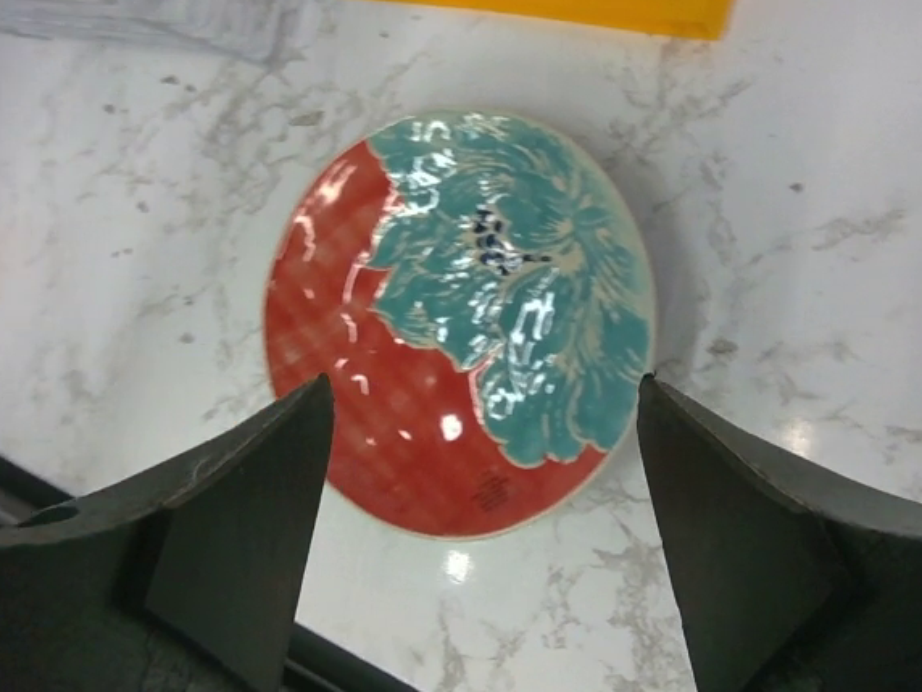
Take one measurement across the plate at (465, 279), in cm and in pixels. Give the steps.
Real span ≈ 21.0 cm
Edge pixels: (358, 144), (568, 494)
Apparent span = √((568 − 358)² + (494 − 144)²) = 408 px
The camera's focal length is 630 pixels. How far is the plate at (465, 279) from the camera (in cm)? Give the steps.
Depth = focal length × real span / apparent span = 630 × 21.0 / 408 = 32.4 cm
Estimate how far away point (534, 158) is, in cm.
30.7
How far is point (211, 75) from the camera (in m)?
0.429
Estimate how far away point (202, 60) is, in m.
0.433
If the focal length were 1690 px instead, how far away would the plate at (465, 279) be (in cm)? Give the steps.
Depth = focal length × real span / apparent span = 1690 × 21.0 / 408 = 87.0 cm
